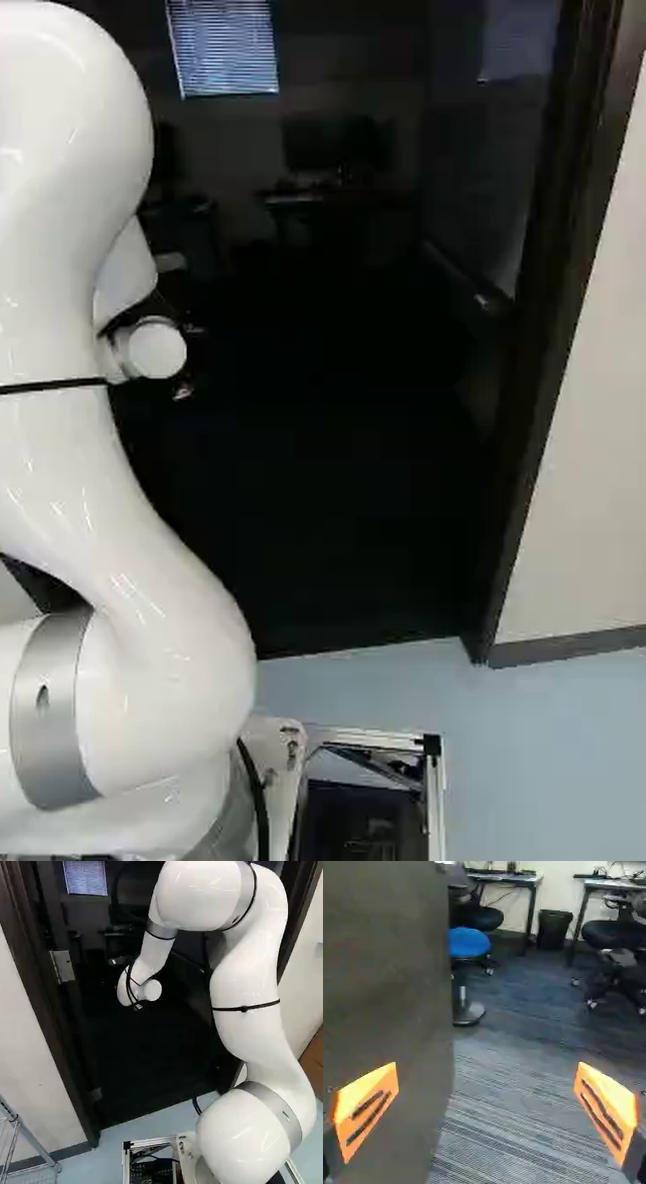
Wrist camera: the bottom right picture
The bin at (x=553, y=929): how wide? (in m) Best guess: 0.32 meters.
